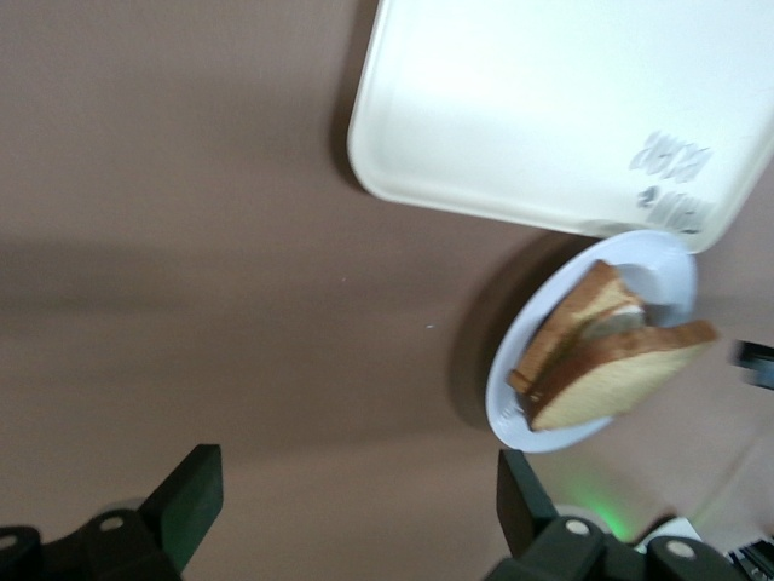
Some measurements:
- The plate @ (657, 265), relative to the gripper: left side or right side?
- The answer is right.
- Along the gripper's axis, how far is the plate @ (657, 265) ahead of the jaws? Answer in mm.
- Close to 220 mm.
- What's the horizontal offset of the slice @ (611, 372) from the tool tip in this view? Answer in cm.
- Close to 16 cm to the right.
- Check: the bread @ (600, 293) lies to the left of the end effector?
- no
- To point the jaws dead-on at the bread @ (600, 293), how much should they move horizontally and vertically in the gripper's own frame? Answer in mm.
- The sideways and vertical offset from the gripper's axis to the bread @ (600, 293) is 160 mm to the right and 49 mm up.
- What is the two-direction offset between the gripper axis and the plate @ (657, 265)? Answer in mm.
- You'd move 225 mm to the right and 68 mm up.
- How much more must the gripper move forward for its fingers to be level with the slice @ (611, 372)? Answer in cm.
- Still 15 cm.
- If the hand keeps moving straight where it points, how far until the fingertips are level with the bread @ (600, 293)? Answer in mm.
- 175 mm more.
